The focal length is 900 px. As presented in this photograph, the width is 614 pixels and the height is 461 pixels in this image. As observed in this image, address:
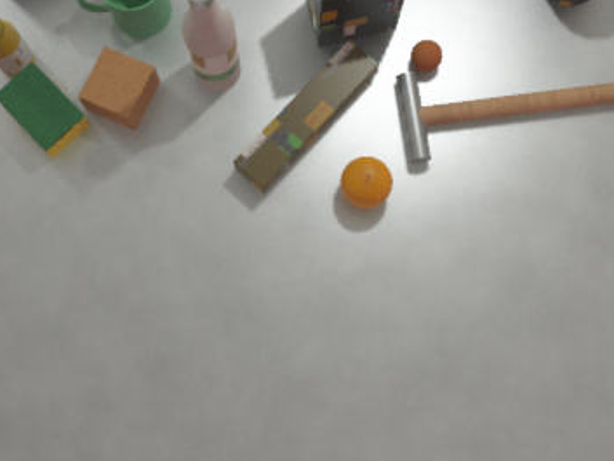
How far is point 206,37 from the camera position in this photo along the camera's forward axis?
0.97m

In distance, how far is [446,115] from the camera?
3.611 feet

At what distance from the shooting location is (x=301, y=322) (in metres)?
1.07

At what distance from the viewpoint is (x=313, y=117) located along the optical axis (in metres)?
1.08

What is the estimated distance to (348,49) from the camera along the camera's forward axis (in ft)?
3.61

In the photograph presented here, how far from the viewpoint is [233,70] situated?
108.5cm

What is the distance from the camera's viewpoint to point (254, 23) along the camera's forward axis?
114.5 centimetres
